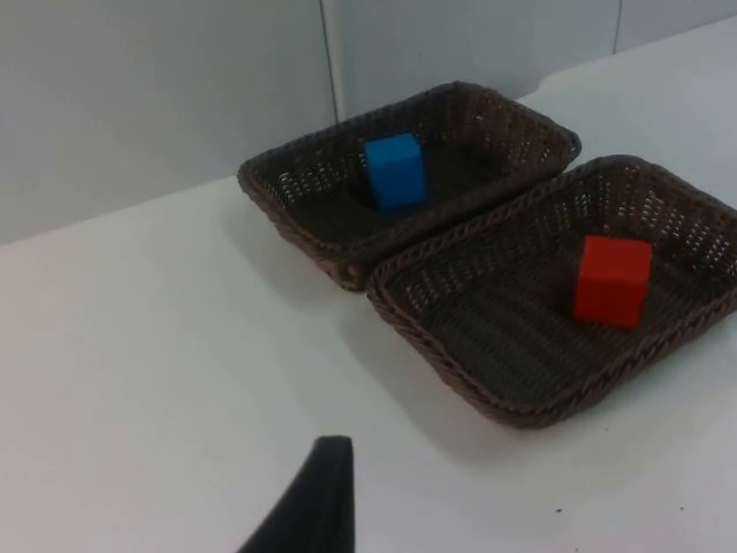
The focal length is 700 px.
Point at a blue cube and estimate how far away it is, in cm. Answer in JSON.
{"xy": [393, 158], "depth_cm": 66.1}
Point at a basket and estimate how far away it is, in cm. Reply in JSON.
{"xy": [479, 296], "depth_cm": 59.5}
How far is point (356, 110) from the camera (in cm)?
81.3
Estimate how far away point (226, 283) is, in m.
0.654
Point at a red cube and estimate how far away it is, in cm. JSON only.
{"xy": [615, 265], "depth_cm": 53.7}
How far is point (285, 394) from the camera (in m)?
0.549
